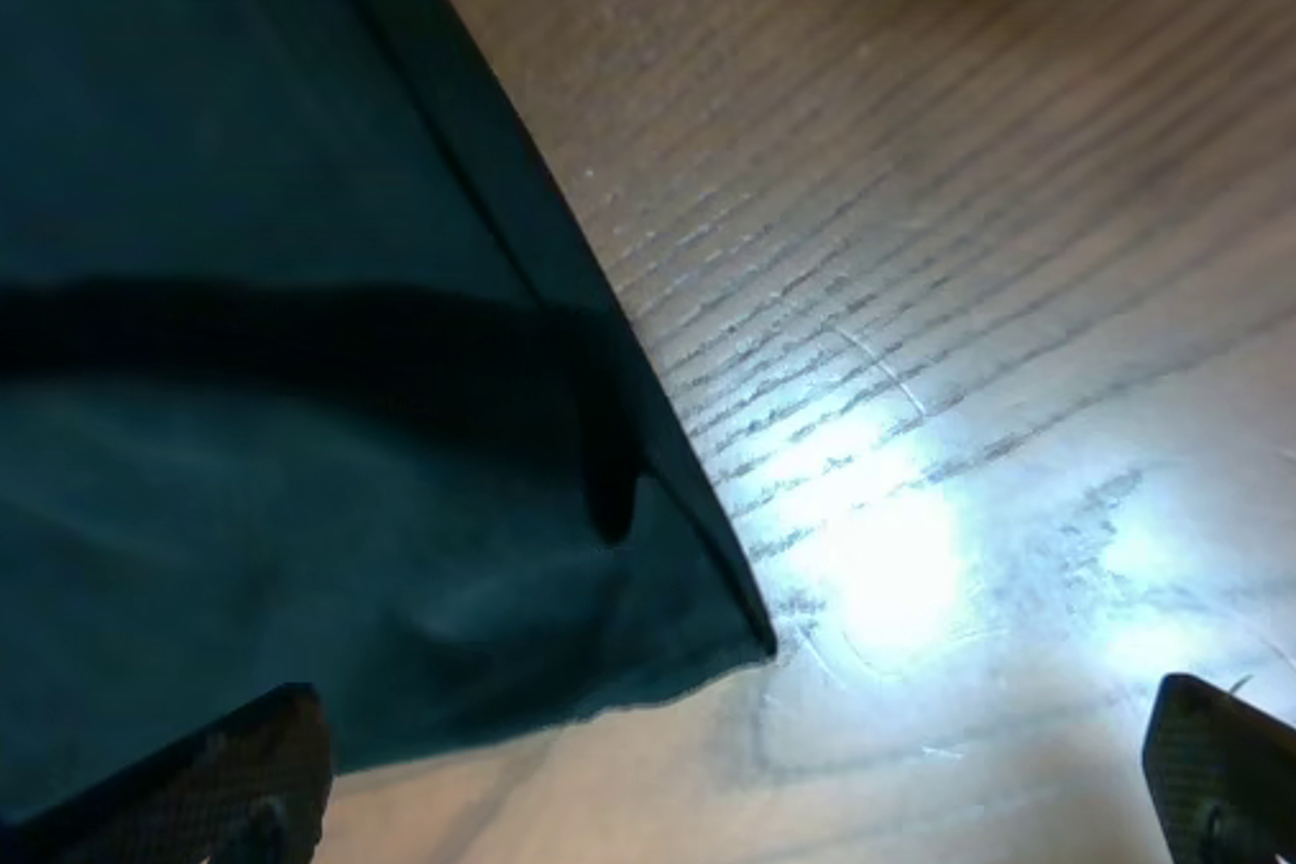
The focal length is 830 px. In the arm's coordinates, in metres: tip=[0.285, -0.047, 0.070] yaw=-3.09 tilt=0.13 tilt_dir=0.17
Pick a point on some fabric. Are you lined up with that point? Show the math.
Fabric: at (310, 458)
Spot straight below the gripper: (788, 441)
Error right in the picture ≈ -0.110 m
Error up in the picture ≈ -0.012 m
Picture right, in the arm's axes = (cos(yaw), sin(yaw)) = (cos(-3.09), sin(-3.09)) = (-0.999, -0.052)
Picture up, in the arm's axes = (-sin(yaw), cos(yaw)) = (0.052, -0.999)
Move = error right × picture right + error up × picture up = -0.110 × (-0.999, -0.052) + (-0.012) × (0.052, -0.999) = (0.109, 0.018) m
Target = tip + move = (0.285, -0.047) + (0.109, 0.018) = (0.394, -0.029) m
Length of the move = √(0.109² + 0.018²) = 0.110 m
Lined up (within 0.02 m)? 0.110 ≥ 0.02, so no
